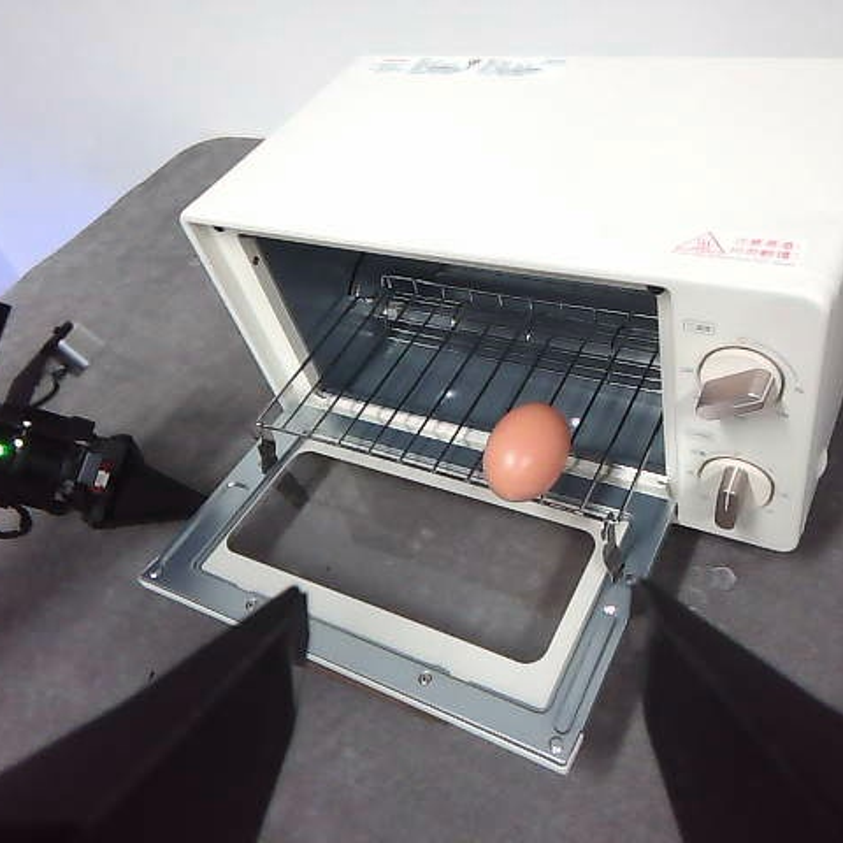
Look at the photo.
Measure how far the toaster oven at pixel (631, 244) is from the gripper's fingertips. Reply in plain English.
I'd put it at 26 centimeters.

Lateral shift needed to align the end effector with the egg? Reply in plain English.
Roughly 3 centimeters right.

Along the tool's pointing axis, how far past the tip is the egg? Reply in plain English.
About 28 centimeters.

